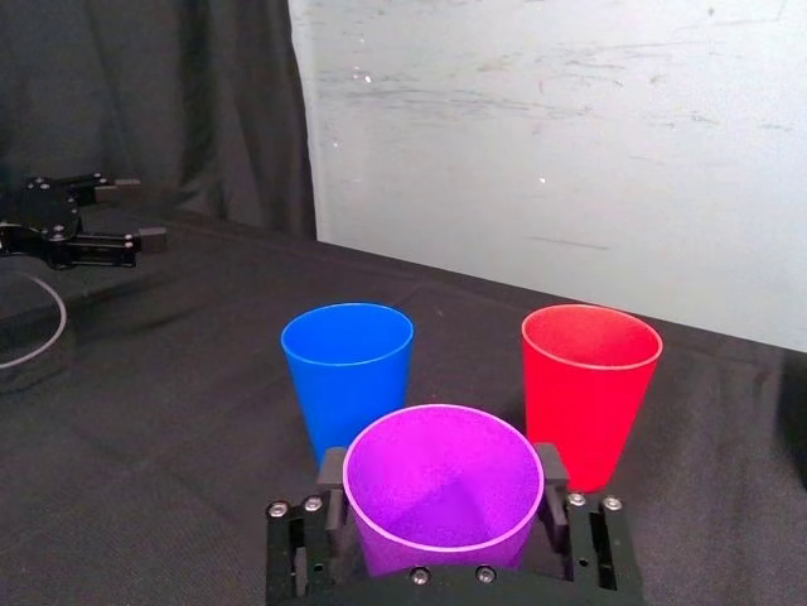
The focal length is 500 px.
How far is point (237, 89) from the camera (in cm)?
84.5
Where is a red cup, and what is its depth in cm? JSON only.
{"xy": [570, 337], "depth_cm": 27.1}
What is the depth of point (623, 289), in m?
0.721
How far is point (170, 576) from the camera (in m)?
0.213
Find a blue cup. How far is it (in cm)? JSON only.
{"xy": [348, 350], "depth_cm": 27.8}
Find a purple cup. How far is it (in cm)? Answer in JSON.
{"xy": [444, 482], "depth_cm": 19.0}
